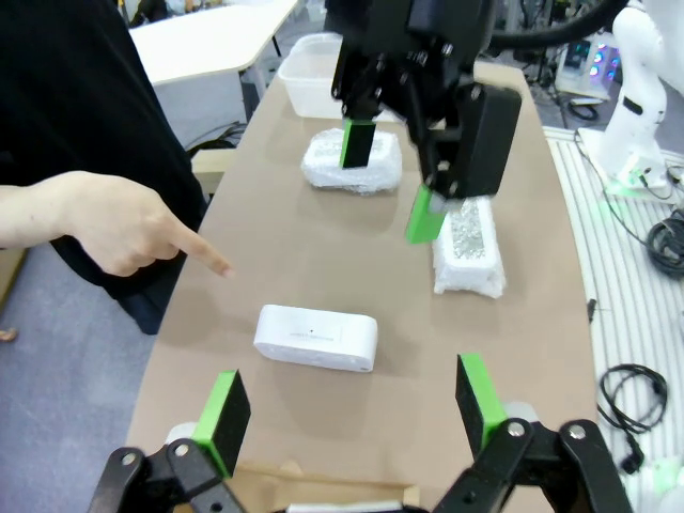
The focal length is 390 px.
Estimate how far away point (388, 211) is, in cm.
59.1
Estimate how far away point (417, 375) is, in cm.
44.9
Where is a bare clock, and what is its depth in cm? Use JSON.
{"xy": [315, 337], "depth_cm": 40.9}
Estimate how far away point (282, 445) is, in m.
0.414
